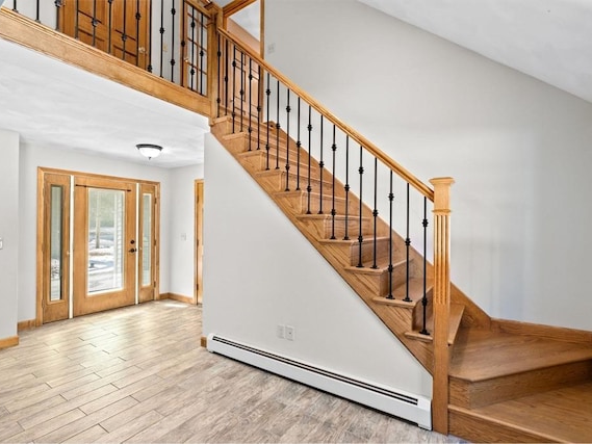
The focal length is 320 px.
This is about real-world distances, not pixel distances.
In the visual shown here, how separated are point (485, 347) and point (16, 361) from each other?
161 inches

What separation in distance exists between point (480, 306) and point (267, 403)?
6.55 ft

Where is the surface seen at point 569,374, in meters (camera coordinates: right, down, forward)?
(1.86, 1.04, 2.25)

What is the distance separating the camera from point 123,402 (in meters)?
2.25

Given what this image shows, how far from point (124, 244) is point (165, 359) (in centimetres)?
250

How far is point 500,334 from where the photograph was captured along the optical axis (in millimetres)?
2755

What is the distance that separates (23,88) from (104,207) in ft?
8.12

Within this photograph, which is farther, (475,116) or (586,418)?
(475,116)

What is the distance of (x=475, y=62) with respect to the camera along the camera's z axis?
9.49 ft

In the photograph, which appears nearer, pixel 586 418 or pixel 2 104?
pixel 586 418

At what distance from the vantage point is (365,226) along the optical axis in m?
3.29

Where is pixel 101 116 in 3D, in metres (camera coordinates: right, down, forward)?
(-1.87, -1.00, 2.98)

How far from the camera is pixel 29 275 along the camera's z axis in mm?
3788

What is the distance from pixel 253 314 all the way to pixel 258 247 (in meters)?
0.63

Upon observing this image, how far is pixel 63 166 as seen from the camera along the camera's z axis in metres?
4.11

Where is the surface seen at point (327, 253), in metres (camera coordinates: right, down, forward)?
(0.24, 0.24, 2.50)

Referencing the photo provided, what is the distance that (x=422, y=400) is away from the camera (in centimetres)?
206

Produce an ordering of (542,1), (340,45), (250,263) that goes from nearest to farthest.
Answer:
1. (542,1)
2. (250,263)
3. (340,45)

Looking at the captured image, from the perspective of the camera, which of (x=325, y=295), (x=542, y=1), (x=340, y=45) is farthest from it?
(x=340, y=45)

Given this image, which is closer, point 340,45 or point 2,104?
point 2,104

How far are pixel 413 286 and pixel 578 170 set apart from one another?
154 centimetres

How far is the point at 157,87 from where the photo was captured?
2680 millimetres

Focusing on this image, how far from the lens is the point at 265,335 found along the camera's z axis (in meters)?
2.88
